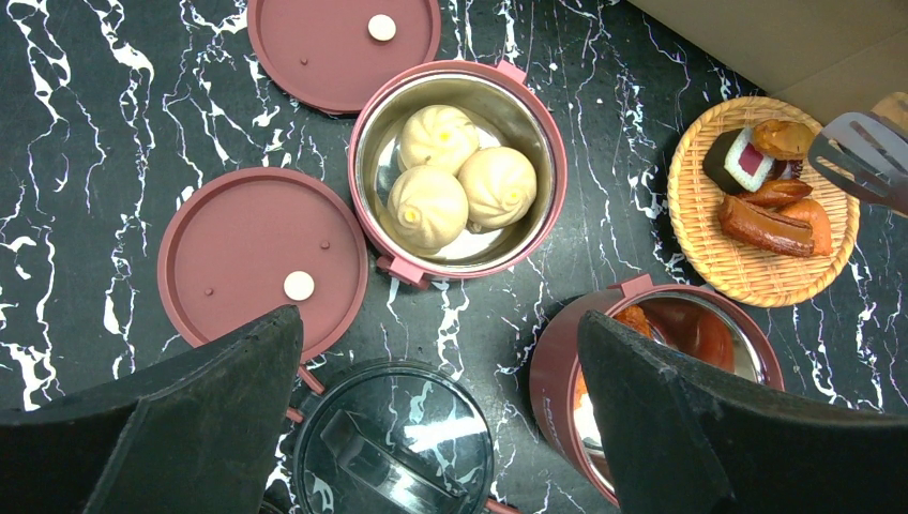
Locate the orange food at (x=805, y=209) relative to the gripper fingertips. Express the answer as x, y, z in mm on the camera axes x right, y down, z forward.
(299, -61, 227)
